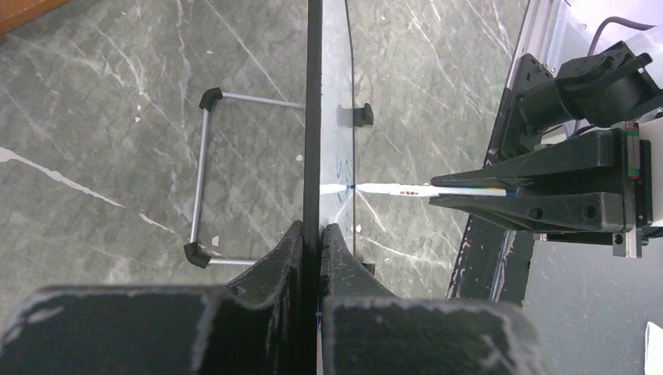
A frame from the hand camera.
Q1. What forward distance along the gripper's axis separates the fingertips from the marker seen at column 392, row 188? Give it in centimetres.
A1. The remaining forward travel before the fingers are even with the marker seen at column 392, row 188 is 9.9 cm.

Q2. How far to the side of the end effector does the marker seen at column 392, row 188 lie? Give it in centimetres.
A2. Centering the tool tip on the marker seen at column 392, row 188 calls for a sideways translation of 5.6 cm right.

